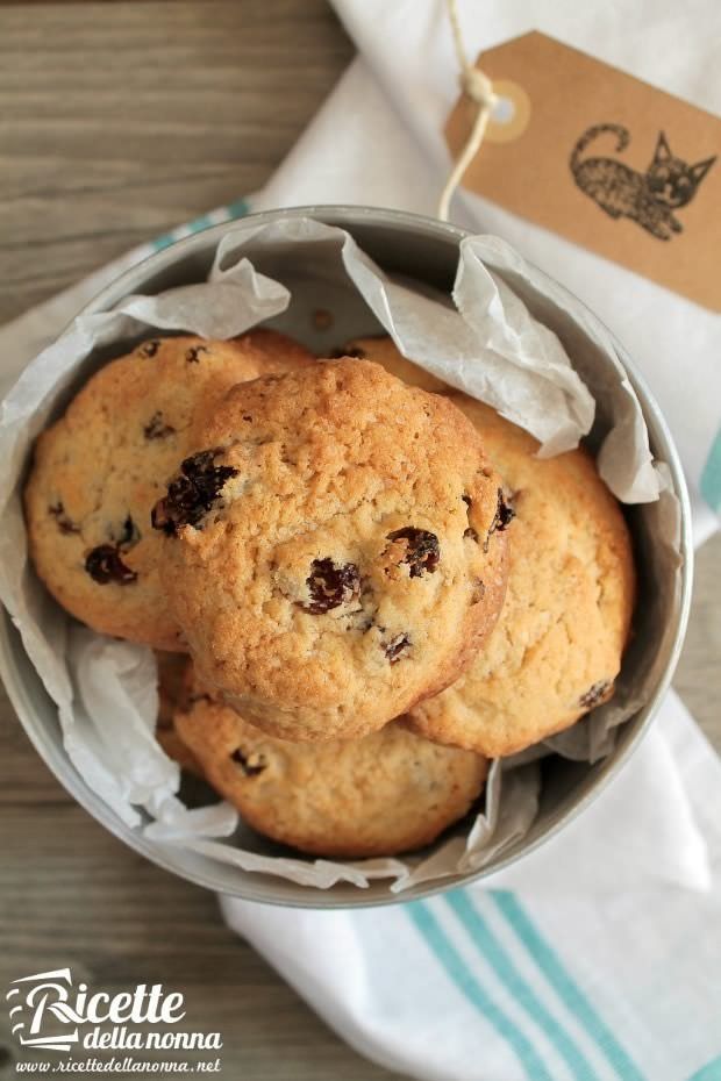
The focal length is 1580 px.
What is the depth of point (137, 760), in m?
0.413
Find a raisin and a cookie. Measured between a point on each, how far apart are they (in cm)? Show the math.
Raisin: pixel (191, 493), depth: about 35.1 cm
Cookie: pixel (332, 548), depth: about 34.5 cm
Gap in the image plane: about 3.4 cm
Depth gap = 35.1 - 34.5 = 0.6 cm
Total distance = sqrt(gap in the image plane^2 + depth gap^2) = sqrt(3.4^2 + 0.6^2) = 3.5 cm
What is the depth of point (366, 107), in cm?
46.0
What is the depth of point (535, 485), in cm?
39.0
